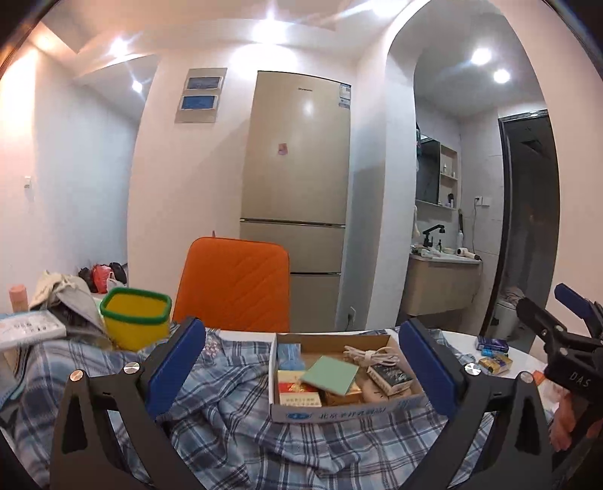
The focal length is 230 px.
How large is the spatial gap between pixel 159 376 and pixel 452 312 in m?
2.449

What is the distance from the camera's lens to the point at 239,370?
1.101 feet

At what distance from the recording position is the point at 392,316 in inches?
54.43

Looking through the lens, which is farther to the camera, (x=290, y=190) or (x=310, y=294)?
(x=310, y=294)

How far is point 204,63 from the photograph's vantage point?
1.244 metres

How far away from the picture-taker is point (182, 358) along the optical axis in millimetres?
82

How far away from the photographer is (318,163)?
1.064m

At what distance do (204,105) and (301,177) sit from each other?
3.368ft

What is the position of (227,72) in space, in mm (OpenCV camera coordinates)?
(-551, -1355, 1300)

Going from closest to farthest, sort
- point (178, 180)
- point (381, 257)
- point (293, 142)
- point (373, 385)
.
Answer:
point (373, 385), point (293, 142), point (381, 257), point (178, 180)

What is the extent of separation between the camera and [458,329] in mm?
1759

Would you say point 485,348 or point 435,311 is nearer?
point 485,348

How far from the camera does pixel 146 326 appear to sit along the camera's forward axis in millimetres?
304

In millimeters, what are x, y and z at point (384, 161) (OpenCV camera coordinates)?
(495, -530, 1225)

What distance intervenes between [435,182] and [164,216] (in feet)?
7.129

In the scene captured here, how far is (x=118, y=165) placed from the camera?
2323mm

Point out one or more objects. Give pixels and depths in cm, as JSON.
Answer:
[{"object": "plaid shirt", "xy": [234, 418], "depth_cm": 22.1}, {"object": "cardboard box", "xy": [341, 409], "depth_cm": 24.0}]

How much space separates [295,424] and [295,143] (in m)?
1.084
